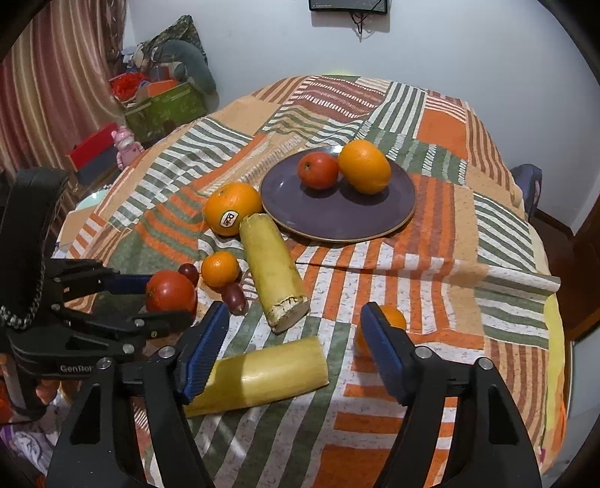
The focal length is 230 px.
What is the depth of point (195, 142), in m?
0.382
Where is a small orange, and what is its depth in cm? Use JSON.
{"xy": [219, 270], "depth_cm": 18.8}
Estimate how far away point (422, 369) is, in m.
0.061
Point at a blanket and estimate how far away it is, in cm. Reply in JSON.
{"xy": [465, 277], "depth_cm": 17.4}
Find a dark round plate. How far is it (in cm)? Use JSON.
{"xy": [338, 214], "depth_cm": 25.8}
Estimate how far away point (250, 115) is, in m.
0.441
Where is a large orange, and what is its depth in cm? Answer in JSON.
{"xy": [365, 166], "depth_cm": 23.5}
